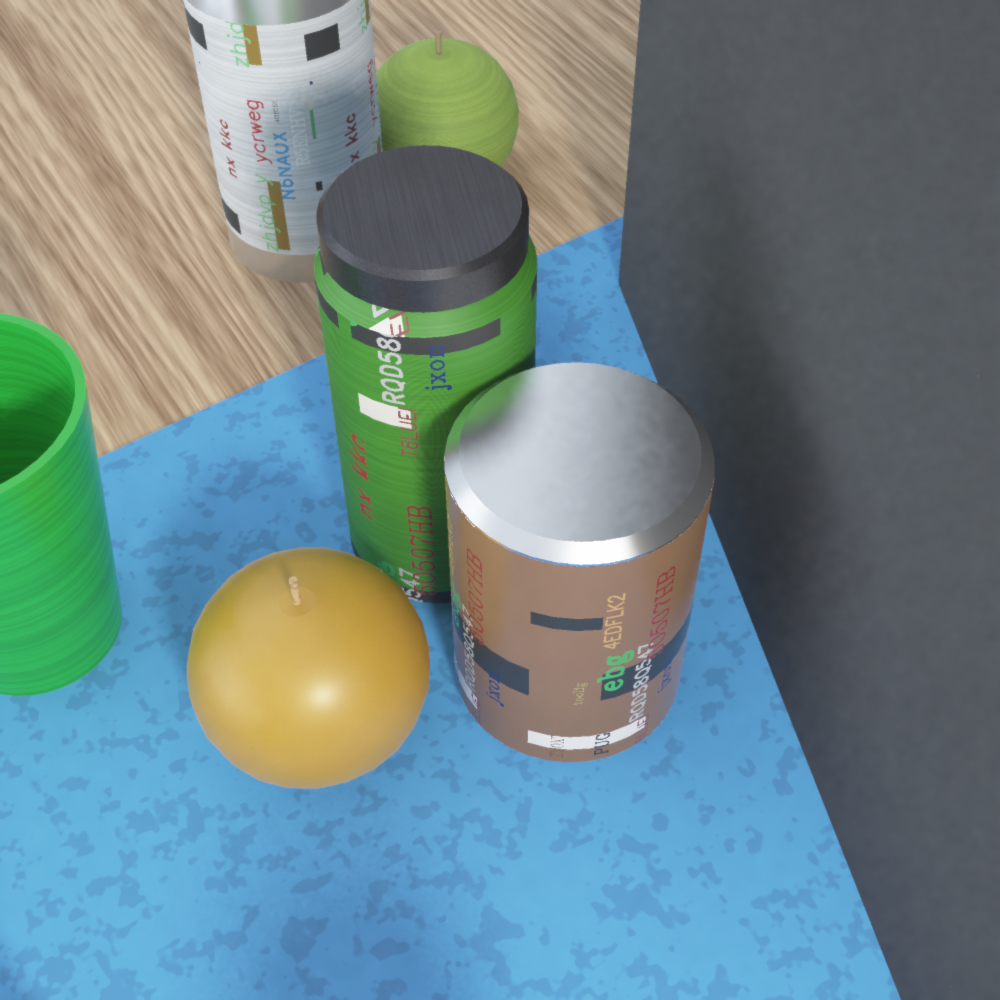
Prompt: Is the distance from the camera to the can near 574,556 smaller than the distance from the camera to the surface at 233,162? True or false?
Response: True

Prompt: Would you say the surface at 216,478 is behind the surface at 65,372, depth-wise, from the camera's view? True or false?
Response: True

Prompt: what depth is the surface at 501,737 at
In millimetres, please.
Response: 438

Prompt: Distance, the surface at 683,579 to the surface at 909,872? In millimetres, please.
Response: 98

Prompt: How far apart are the can near 574,556 and the jar near 417,336 in real space, point to point? In millimetres, please.
Response: 76

Prompt: What depth would a depth sensor at the camera report for the jar near 417,336? In millimetres, please.
Response: 380

Prompt: Which object has the greater depth, the surface at 683,579 or the surface at 664,355?
Response: surface at 664,355

